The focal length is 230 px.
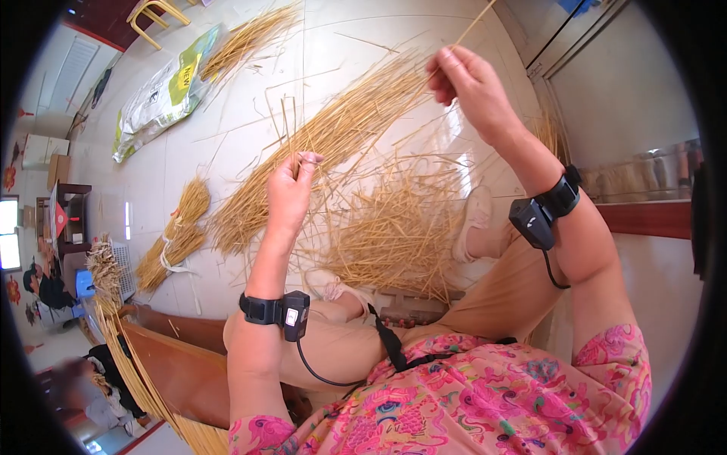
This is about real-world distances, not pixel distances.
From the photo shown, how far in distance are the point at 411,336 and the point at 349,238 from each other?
0.355 metres

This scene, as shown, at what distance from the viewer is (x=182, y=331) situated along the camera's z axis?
0.734m

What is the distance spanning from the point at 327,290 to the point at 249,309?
0.418m

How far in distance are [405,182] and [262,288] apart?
527 mm

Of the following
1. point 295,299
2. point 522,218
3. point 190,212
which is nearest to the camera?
point 522,218

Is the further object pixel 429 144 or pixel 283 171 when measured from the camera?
pixel 429 144

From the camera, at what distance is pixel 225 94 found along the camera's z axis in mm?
781

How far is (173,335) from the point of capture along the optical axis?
72.4 cm

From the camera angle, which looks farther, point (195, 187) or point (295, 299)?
point (195, 187)

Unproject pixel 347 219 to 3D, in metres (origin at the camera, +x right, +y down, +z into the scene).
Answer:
(-0.024, -0.005, 0.719)

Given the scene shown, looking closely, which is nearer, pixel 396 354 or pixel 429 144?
pixel 396 354

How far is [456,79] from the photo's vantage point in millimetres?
185

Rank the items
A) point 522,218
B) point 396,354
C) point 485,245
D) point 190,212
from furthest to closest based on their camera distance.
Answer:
1. point 190,212
2. point 485,245
3. point 396,354
4. point 522,218

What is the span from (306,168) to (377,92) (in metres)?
0.525

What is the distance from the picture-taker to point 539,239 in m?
0.198

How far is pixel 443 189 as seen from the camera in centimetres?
67.4

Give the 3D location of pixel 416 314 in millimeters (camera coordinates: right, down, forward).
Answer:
(150, 228, 530)

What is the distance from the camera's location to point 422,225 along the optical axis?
672 millimetres

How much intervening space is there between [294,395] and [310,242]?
1.905 ft

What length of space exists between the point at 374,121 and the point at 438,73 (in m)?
0.501

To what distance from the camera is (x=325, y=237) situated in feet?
2.400

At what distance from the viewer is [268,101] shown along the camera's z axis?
0.751 m

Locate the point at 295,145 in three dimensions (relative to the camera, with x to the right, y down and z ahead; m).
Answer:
(-0.193, -0.243, 0.704)
